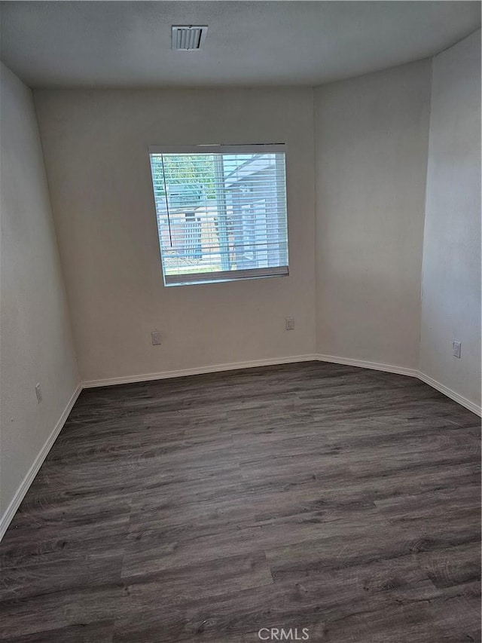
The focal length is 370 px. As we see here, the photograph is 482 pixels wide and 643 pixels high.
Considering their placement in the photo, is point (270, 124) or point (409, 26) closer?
point (409, 26)

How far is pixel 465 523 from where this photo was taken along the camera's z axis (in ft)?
5.66

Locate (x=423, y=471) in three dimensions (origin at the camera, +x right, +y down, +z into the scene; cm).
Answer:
(103, 84, 208)

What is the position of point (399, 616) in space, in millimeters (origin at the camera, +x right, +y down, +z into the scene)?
(581, 1079, 1358)

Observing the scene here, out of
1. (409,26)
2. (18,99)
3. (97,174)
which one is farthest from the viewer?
(97,174)

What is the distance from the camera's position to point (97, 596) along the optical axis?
1.49 metres

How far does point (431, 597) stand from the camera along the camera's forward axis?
1415mm

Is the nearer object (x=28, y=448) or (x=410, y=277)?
(x=28, y=448)

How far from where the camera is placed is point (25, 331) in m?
2.32

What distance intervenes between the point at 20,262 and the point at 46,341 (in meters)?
0.60

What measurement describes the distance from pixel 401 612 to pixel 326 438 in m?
1.12

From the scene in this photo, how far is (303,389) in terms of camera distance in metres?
3.17

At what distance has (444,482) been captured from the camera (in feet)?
6.52

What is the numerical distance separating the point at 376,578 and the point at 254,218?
2770 mm

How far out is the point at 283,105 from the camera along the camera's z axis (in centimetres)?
319

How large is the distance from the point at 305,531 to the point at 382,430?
1.03m

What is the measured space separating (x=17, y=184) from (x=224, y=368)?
2.25m

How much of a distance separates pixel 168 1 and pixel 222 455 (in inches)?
96.7

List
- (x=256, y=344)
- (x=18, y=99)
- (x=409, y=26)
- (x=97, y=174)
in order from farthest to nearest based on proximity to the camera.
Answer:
(x=256, y=344), (x=97, y=174), (x=18, y=99), (x=409, y=26)

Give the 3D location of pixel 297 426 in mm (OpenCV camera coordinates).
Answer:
(401, 739, 2617)

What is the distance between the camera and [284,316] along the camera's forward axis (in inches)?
144

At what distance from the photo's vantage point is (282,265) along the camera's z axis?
140 inches

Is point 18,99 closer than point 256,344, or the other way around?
point 18,99
